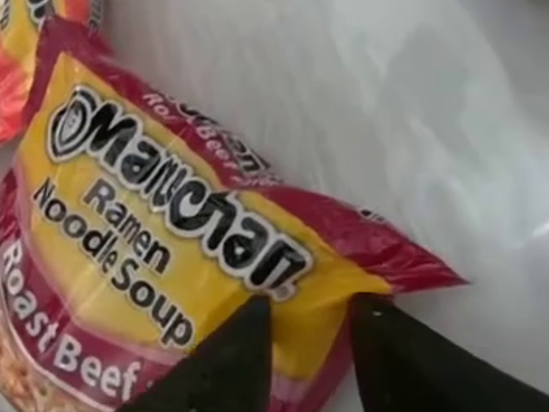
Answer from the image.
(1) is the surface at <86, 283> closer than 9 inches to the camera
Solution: Yep
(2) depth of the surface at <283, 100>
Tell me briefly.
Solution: 6.2 inches, roughly.
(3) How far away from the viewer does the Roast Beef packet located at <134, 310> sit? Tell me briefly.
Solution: About 4.6 inches from the camera.
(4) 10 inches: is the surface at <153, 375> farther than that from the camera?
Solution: Nope
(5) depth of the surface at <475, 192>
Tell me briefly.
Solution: The camera is 4.9 inches from the surface at <475, 192>.
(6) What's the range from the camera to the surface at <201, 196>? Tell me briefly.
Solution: The camera is 4.6 inches from the surface at <201, 196>.
